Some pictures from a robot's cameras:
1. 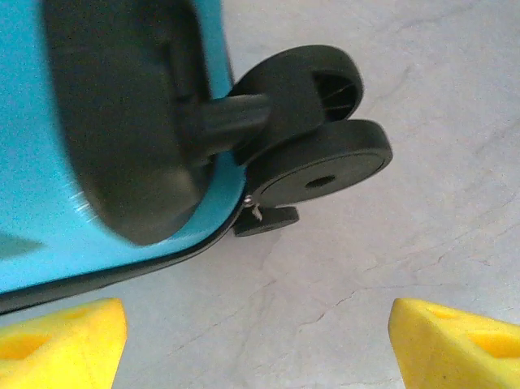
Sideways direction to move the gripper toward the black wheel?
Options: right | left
right
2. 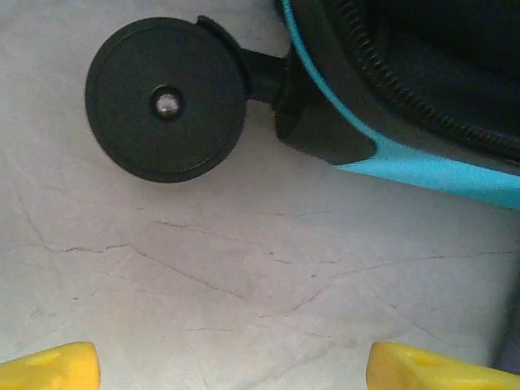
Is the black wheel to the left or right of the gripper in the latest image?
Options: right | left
left
